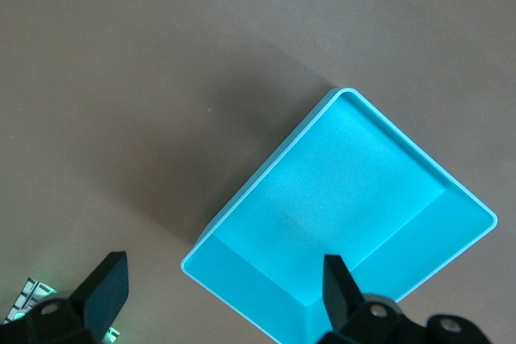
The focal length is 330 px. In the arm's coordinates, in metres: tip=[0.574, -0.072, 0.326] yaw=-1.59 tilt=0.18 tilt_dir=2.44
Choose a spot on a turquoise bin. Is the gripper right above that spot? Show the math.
Turquoise bin: at (348, 189)
Where the gripper would land: (267, 125)
Gap right in the picture ~ 0.120 m
Gap up in the picture ~ -0.095 m
Picture right, in the arm's axes = (cos(yaw), sin(yaw)) = (cos(-1.59), sin(-1.59)) = (-0.019, -1.000)
Picture up, in the arm's axes = (-sin(yaw), cos(yaw)) = (1.000, -0.019)
Move = gap right * picture right + gap up * picture up = 0.120 * (-0.019, -1.000) + (-0.095) * (1.000, -0.019) = (-0.097, -0.118) m
New position = tip + move = (0.574, -0.072) + (-0.097, -0.118) = (0.477, -0.190) m
Length of the move = sqrt((-0.097)**2 + (-0.118)**2) = 0.153 m
Lined up (within 0.02 m)? 0.153 >= 0.02, so no
